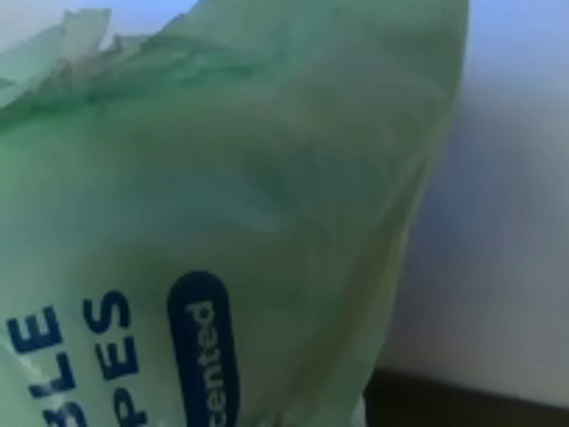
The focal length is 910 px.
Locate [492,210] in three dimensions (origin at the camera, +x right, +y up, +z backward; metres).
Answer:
(0.045, 0.001, -0.209)

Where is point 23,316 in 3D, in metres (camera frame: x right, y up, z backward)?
(-0.020, -0.008, -0.069)

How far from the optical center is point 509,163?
0.643 feet

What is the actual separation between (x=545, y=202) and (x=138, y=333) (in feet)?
0.490

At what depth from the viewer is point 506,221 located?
0.211 m

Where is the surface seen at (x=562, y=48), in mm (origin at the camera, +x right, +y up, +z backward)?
(49, 29, -169)

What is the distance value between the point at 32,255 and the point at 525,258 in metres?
0.169

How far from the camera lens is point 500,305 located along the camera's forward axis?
23.9cm

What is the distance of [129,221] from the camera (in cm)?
7.3

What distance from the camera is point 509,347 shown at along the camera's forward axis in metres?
0.255

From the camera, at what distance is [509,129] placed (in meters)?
0.188

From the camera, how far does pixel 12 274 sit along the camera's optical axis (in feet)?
0.227

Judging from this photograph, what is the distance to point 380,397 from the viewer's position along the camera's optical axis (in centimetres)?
27.3

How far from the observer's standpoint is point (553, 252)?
219 millimetres
